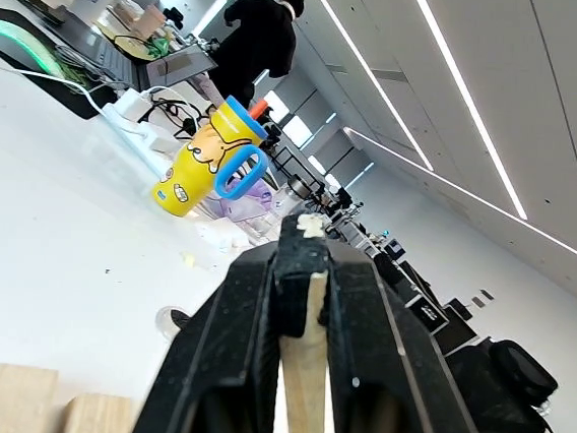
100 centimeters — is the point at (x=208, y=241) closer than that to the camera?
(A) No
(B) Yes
B
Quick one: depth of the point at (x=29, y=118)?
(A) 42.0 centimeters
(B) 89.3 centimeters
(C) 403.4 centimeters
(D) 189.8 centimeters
A
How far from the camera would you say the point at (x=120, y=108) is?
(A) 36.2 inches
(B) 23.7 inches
B
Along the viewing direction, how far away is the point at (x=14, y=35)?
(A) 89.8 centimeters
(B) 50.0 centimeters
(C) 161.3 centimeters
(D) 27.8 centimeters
B
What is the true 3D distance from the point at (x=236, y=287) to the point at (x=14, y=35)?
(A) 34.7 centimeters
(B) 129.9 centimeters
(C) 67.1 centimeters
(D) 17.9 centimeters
C
